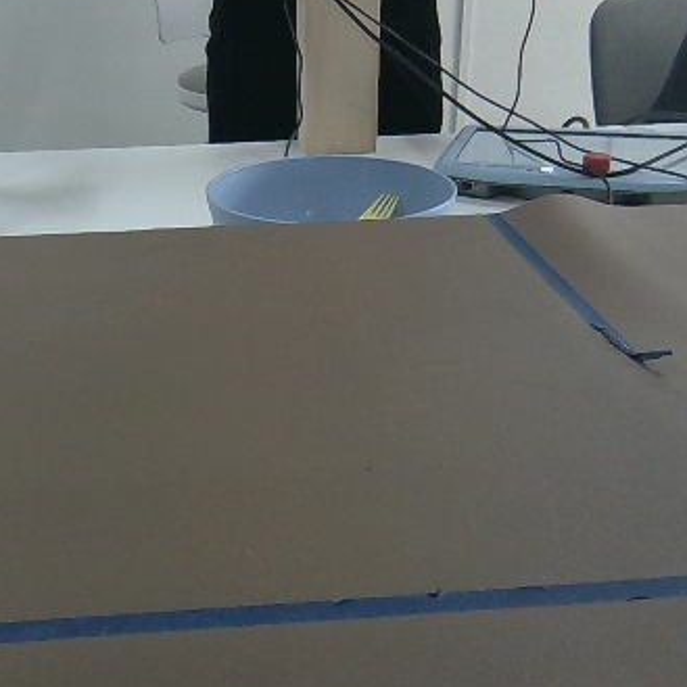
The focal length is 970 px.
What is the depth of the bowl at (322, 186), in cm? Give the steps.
Actual size ~ 19.5 cm
Edges: (207, 196), (449, 181)
Apparent size = sqrt((449 - 207)**2 + (196 - 181)**2) = 242 px
Depth = focal length * actual size / apparent size = 970 * 19.5 / 242 = 78.2 cm
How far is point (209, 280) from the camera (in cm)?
57.7
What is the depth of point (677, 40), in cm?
167.6
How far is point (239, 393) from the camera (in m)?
0.450
